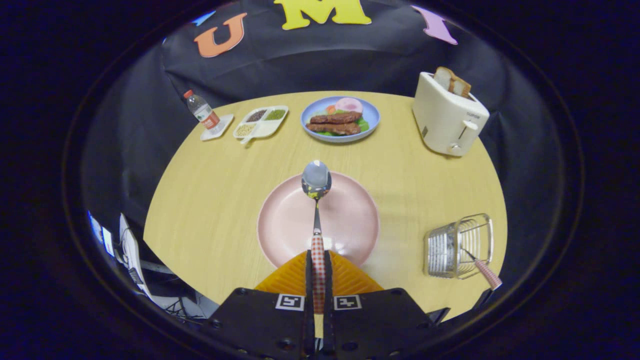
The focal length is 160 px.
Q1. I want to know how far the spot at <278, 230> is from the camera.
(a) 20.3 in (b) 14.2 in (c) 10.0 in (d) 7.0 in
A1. (c) 10.0 in

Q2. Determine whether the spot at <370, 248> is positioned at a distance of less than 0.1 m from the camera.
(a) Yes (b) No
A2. (b) No

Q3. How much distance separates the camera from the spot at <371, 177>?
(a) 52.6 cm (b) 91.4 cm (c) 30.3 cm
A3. (c) 30.3 cm

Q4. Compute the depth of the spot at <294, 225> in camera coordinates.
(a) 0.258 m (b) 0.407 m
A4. (a) 0.258 m

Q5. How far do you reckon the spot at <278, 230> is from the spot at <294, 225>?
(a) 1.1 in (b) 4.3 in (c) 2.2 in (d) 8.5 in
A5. (a) 1.1 in

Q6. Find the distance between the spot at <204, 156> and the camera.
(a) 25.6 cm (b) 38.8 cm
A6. (b) 38.8 cm

